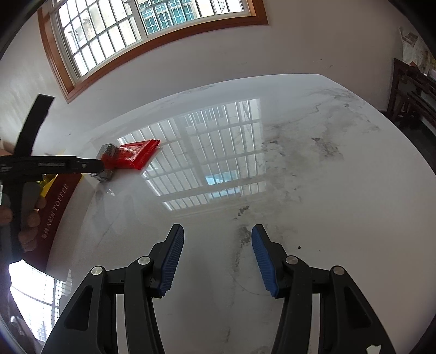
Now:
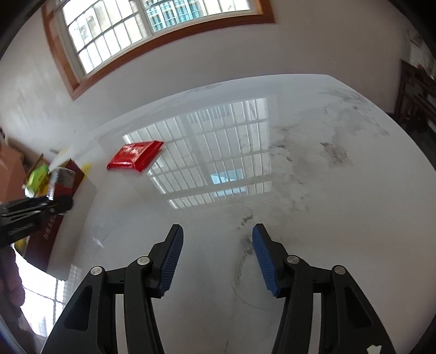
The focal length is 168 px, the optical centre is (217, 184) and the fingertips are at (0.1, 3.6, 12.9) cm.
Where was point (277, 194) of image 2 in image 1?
[271, 187]
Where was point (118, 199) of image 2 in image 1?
[115, 199]
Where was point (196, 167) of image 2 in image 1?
[190, 168]
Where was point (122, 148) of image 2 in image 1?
[118, 149]
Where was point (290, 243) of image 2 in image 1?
[286, 235]
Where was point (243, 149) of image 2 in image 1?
[237, 149]
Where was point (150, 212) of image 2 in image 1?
[146, 213]
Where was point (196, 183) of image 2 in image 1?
[190, 185]
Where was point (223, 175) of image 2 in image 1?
[217, 176]
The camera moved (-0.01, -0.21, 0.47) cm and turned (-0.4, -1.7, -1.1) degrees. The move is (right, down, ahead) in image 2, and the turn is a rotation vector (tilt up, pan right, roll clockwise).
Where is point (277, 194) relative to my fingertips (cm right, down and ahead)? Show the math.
Same point in image 1: (271, 187)
Lens distortion: small
Without the rotation = (271, 187) rotated by (0.4, 1.7, 1.1) degrees = (276, 187)
Parallax in y = 187 - 194 = -7 px, too small to triangulate
Depth: about 14.6 cm
Right of the camera: about 5.5 cm
Down from the camera: about 0.9 cm
Offset = (right, down, depth) - fingertips = (5.5, 0.9, 14.6) - (0.1, 3.6, 12.9) = (5.4, -2.7, 1.7) cm
Is that point where the fingertips would close? no
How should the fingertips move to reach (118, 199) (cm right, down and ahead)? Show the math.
Same point in image 1: (115, 199)
Lens distortion: too large to triangulate
Depth: about 19.9 cm
Right of the camera: about -13.4 cm
Down from the camera: about 1.9 cm
Offset = (right, down, depth) - fingertips = (-13.4, 1.9, 19.9) - (0.1, 3.6, 12.9) = (-13.5, -1.7, 7.0) cm
Is that point where the fingertips would close? no
